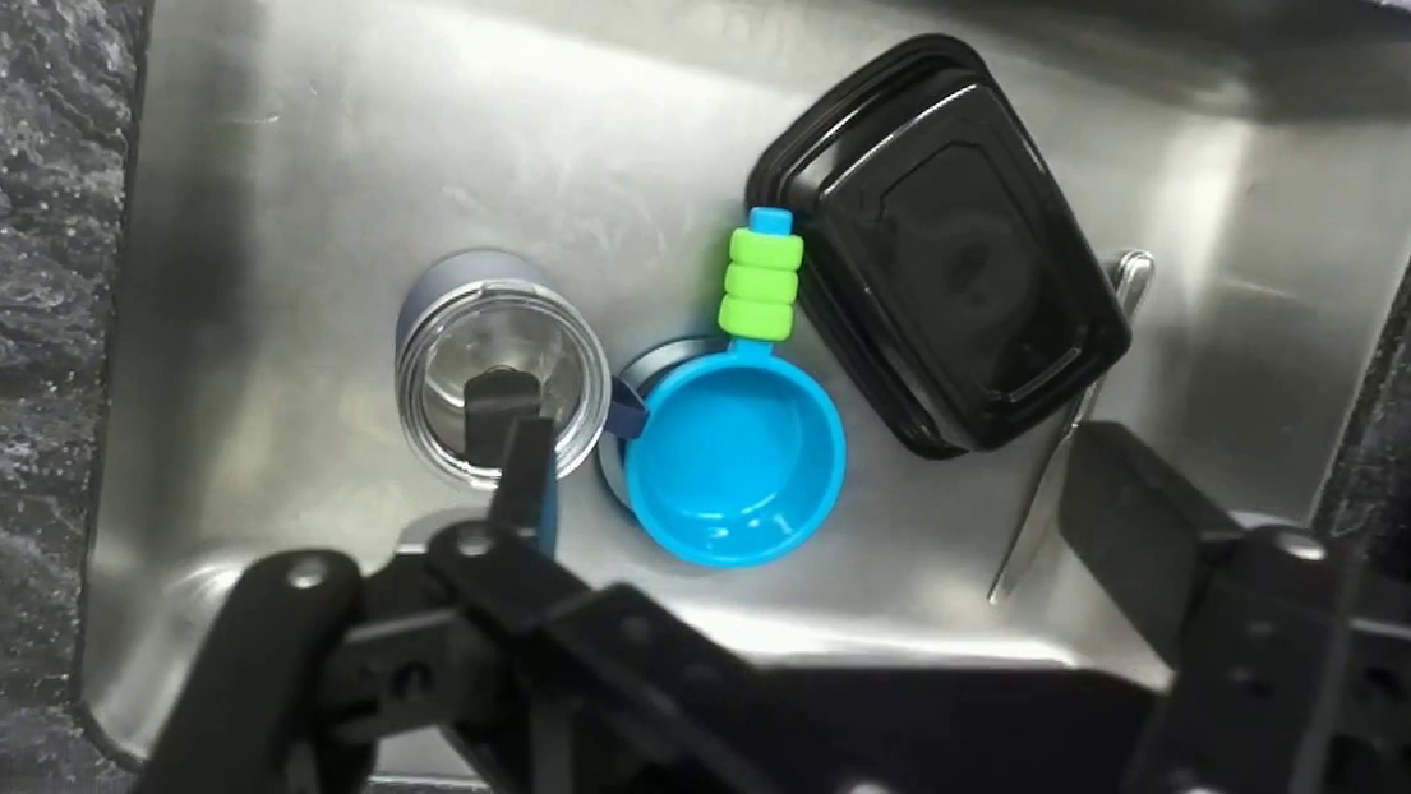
(1) Give your best guess for how wide the black container at pixel (958,298) is. Measure in cm.
Solution: approx. 13.9 cm
(2) How long is the black container at pixel (958,298) at its longest point (cm)?
Solution: approx. 20.7 cm
(3) Judging from the image, how far is the black container at pixel (958,298) from the blue bowl at pixel (737,453) (cm)?
Solution: approx. 14.5 cm
